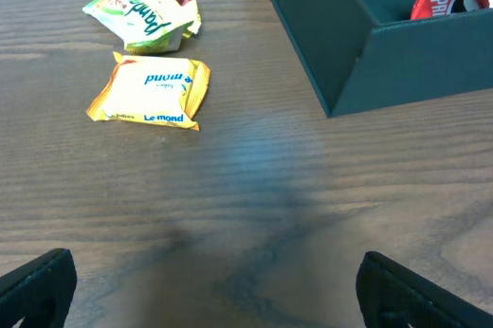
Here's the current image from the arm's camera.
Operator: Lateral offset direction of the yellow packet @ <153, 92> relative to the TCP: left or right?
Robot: The answer is left.
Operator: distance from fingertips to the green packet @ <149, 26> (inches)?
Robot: Roughly 7.9 inches.
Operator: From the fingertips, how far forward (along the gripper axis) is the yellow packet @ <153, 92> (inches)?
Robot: The yellow packet @ <153, 92>: 5.7 inches.
